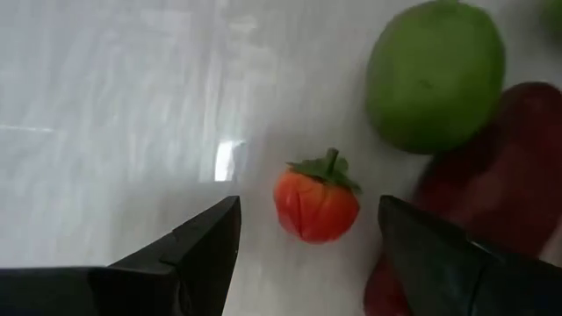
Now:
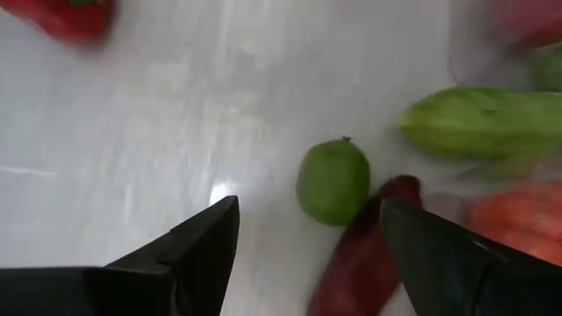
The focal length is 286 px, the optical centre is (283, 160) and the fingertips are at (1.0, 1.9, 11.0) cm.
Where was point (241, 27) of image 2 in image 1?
out of view
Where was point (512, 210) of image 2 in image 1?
out of view
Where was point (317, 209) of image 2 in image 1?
[398, 121]
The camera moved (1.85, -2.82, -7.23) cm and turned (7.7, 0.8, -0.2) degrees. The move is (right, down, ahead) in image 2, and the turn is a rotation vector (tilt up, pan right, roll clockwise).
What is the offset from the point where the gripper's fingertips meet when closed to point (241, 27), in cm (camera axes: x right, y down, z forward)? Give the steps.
Same point in image 1: out of view, so can't triangulate
Estimated depth ≈ 21.5 cm
Right of the camera = (x - centre x) × depth / focal length = (241 - 283) × 21.5 / 286 = -3.2 cm
Down from the camera = (y - centre y) × depth / focal length = (27 - 160) × 21.5 / 286 = -10.0 cm
From the fingertips = (right, down, depth) - fingertips = (-3.2, -10.0, 21.5) - (1.0, 1.9, 11.0) = (-4.2, -11.9, 10.5) cm
Is that point where the fingertips would close? no
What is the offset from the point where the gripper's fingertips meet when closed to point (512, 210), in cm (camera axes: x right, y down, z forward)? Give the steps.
Same point in image 1: out of view, so can't triangulate
Estimated depth ≈ 18.0 cm
Right of the camera ≈ 14.6 cm
Down from the camera ≈ 3.2 cm
From the fingertips = (right, down, depth) - fingertips = (14.6, 3.2, 18.0) - (1.0, 1.9, 11.0) = (13.6, 1.3, 7.0) cm
Is that point where the fingertips would close? no
